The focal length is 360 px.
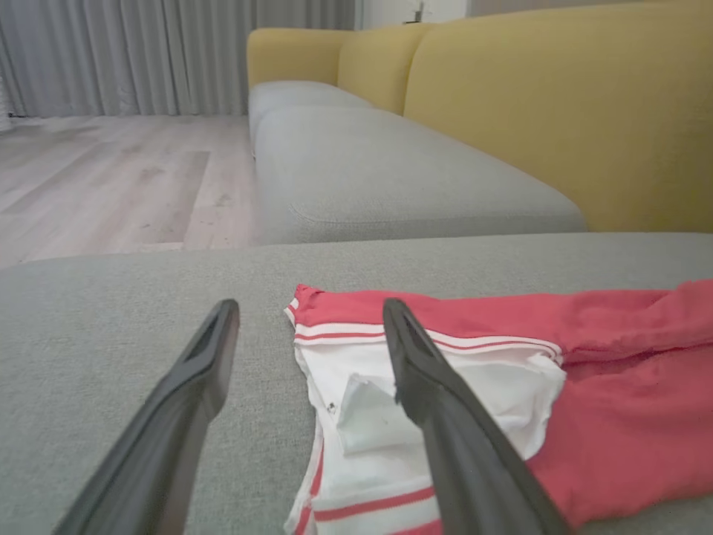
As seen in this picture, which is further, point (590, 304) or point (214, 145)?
point (214, 145)

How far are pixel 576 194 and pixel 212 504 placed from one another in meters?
0.83

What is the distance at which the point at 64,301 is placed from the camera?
271 mm

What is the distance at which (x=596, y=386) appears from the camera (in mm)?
218

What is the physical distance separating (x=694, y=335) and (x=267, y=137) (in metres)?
1.08

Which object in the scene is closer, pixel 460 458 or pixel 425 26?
pixel 460 458

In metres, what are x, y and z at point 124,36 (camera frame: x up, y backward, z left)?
(1.899, -2.748, 1.881)

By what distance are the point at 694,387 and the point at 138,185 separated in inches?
71.44

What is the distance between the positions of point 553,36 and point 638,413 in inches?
35.24

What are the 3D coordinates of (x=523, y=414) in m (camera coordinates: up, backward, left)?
(-0.074, -0.189, -0.084)

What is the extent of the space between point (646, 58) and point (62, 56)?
3.77 metres

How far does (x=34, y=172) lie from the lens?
1590mm

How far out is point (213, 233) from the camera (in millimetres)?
1200

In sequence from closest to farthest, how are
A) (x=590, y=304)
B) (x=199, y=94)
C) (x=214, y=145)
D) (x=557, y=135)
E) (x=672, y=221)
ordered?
(x=590, y=304) → (x=672, y=221) → (x=557, y=135) → (x=214, y=145) → (x=199, y=94)

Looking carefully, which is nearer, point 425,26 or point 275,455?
point 275,455

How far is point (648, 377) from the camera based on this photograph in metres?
0.23

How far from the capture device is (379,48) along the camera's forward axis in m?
1.75

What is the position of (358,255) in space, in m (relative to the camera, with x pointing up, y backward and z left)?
(0.012, -0.377, -0.001)

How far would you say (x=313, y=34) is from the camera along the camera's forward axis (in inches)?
95.82

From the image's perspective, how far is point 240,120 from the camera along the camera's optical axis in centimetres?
304.4

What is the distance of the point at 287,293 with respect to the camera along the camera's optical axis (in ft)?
0.98

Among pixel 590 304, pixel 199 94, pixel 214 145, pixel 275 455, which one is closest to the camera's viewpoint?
pixel 275 455

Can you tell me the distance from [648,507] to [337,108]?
1328mm
